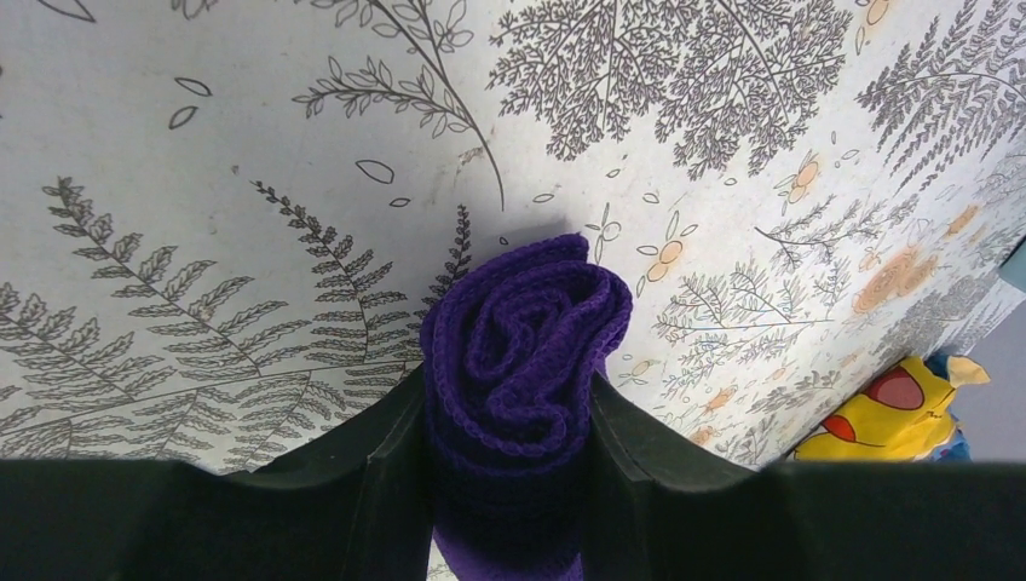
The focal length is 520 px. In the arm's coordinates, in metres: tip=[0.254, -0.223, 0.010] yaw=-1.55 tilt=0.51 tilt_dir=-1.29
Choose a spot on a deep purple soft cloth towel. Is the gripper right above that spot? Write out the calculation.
Deep purple soft cloth towel: pixel (525, 327)
Where the gripper would land: (491, 342)
Error right in the picture ≈ -0.002 m
Error up in the picture ≈ 0.028 m
Picture right, in the arm's axes = (cos(yaw), sin(yaw)) = (cos(-1.55), sin(-1.55)) = (0.021, -1.000)
Picture up, in the arm's axes = (-sin(yaw), cos(yaw)) = (1.000, 0.021)
Move = error right × picture right + error up × picture up = -0.002 × (0.021, -1.000) + 0.028 × (1.000, 0.021) = (0.028, 0.003) m
Goal = tip + move = (0.254, -0.223) + (0.028, 0.003) = (0.282, -0.220) m
Distance to move = √(0.028² + 0.003²) = 0.028 m
Lined up (within 0.02 m)? 0.028 ≥ 0.02, so no
